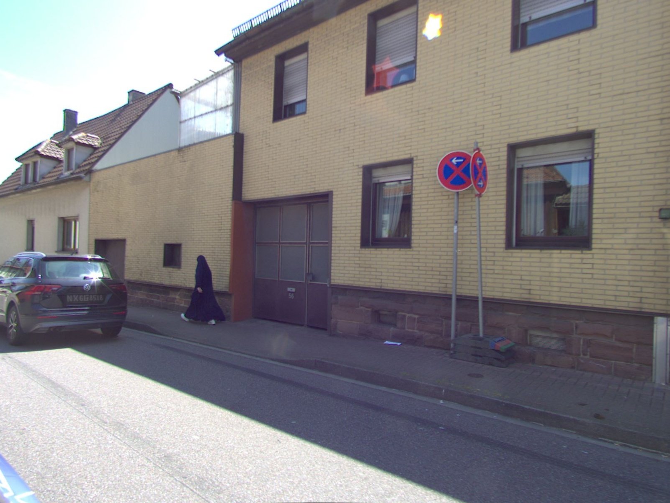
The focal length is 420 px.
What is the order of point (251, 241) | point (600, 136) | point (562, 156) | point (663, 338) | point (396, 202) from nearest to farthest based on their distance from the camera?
1. point (663, 338)
2. point (600, 136)
3. point (562, 156)
4. point (396, 202)
5. point (251, 241)

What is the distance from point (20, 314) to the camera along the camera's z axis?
691cm

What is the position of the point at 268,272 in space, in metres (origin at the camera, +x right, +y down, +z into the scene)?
(-1.60, 0.48, 9.91)

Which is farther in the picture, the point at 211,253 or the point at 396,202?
the point at 211,253

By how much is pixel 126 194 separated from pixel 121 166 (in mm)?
975

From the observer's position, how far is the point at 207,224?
10336mm

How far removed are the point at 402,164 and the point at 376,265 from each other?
1.75 m

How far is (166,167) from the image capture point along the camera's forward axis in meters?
11.7

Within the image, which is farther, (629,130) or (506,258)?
(506,258)

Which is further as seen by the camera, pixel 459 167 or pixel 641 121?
pixel 459 167

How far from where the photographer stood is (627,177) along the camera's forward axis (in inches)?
199

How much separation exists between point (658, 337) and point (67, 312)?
8.05 m

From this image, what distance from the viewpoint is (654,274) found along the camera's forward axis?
4.90m

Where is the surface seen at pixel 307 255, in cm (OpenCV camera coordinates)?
(-58, 8, 897)

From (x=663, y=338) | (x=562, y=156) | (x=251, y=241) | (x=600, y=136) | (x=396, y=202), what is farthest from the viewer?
(x=251, y=241)

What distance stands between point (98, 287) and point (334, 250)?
4143 millimetres

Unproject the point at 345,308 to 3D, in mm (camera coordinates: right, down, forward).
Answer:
(198, 1031, 7812)

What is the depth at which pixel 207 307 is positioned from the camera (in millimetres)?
9365

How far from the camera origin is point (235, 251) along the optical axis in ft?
31.9

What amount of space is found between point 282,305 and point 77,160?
39.2ft

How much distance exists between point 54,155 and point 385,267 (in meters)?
18.3

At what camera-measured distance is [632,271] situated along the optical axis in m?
5.02

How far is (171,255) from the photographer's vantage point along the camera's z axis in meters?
11.8
